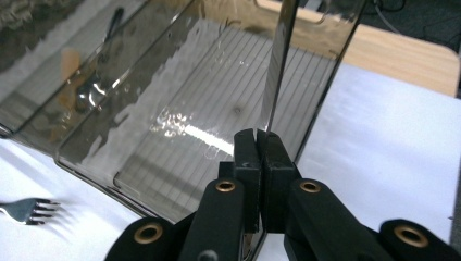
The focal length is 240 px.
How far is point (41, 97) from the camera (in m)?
0.286
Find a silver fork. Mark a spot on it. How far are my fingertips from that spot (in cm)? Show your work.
Where the fingertips would meet: at (249, 144), depth ≈ 11.2 cm
Silver fork: at (30, 209), depth ≈ 22.4 cm
Ahead = object depth − fingertip depth = 22.4 − 11.2 = 11.2 cm
Right of the fingertips ≈ -19.9 cm
Down from the fingertips ≈ 6.9 cm
Distance = √(ahead² + right² + down²) = √(11.2² + (-19.9)² + 6.9²) = 23.9 cm
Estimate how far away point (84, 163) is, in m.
0.193
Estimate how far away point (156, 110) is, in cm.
25.4
